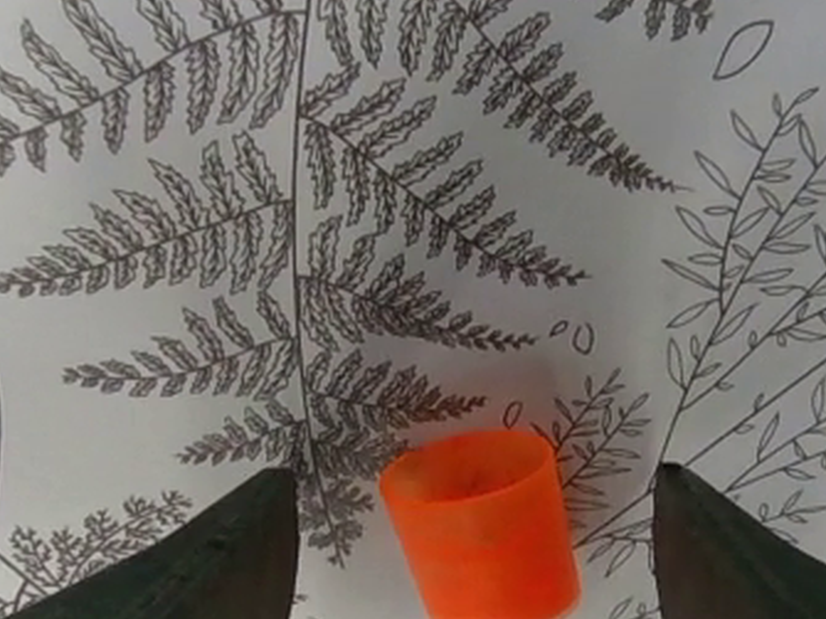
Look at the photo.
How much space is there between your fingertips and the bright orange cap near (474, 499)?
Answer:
Roughly 0.8 cm.
